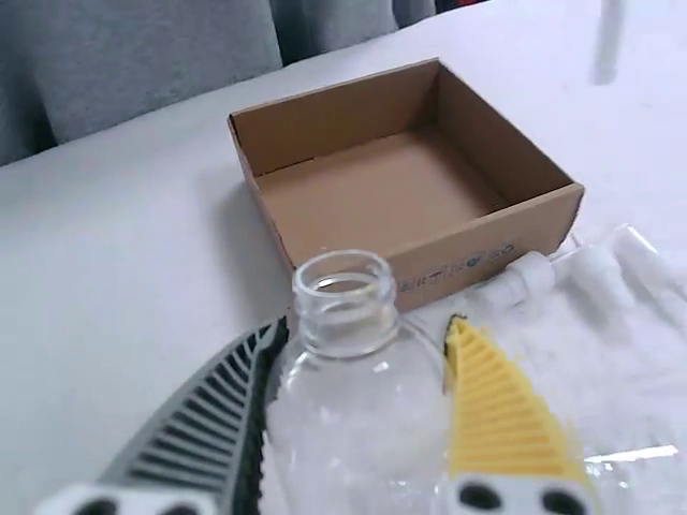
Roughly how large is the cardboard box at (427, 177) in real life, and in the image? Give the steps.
Actual span ~ 17.2 cm
Endpoints: (271, 226), (535, 145)
Span in pixels = sqrt((535 - 271)**2 + (226 - 145)**2) = 276 px
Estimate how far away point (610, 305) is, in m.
0.257
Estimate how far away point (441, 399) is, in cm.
10.7
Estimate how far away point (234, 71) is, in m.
0.446
